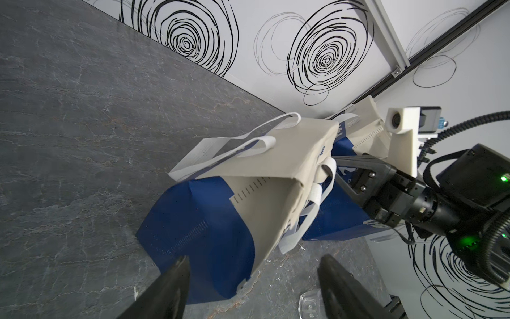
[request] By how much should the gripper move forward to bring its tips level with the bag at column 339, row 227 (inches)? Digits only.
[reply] 9.4
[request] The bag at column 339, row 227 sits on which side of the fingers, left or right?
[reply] right
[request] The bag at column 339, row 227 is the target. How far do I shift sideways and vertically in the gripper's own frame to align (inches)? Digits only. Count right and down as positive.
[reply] [7.8, 8.8]
